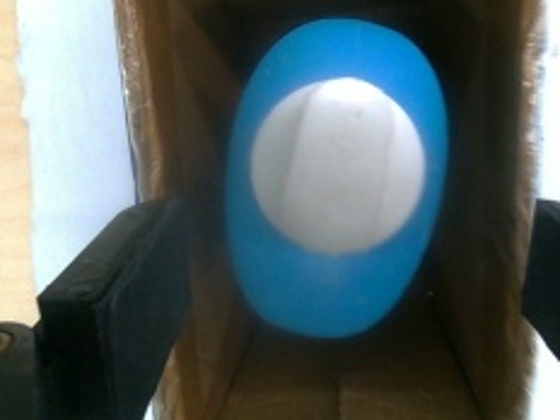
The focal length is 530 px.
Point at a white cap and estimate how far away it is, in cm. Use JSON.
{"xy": [339, 165], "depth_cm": 9.2}
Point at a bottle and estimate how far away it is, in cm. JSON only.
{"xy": [288, 269], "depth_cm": 12.6}
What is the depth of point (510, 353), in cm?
13.5
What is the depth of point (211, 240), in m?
0.18
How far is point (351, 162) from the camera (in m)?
0.09
